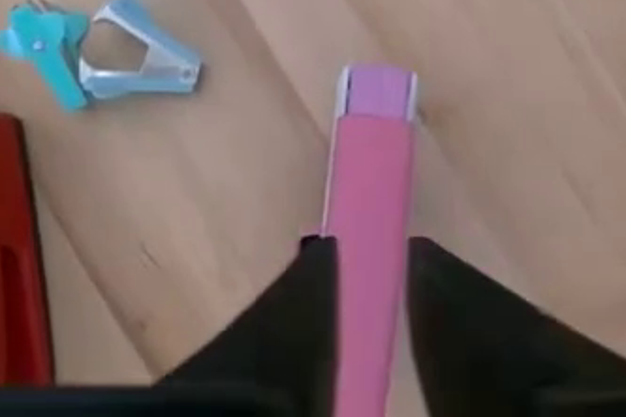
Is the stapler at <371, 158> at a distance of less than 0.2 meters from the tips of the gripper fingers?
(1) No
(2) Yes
2
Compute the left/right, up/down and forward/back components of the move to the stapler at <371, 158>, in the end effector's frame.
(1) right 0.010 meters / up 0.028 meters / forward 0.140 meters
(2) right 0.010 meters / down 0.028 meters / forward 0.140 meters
2
